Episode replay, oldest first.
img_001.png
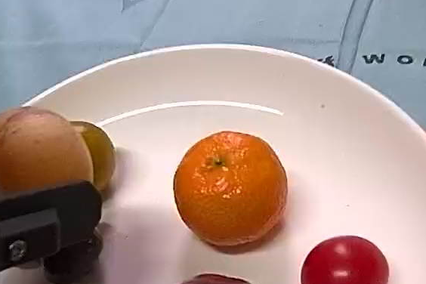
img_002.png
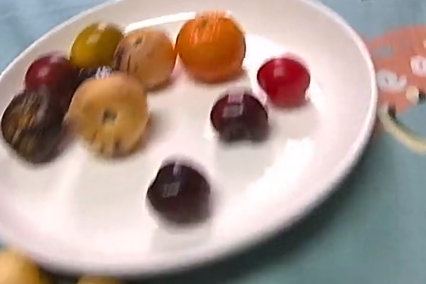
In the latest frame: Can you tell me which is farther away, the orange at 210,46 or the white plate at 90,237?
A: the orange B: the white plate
A
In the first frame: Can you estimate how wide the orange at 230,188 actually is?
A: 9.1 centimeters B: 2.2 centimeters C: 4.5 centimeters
C
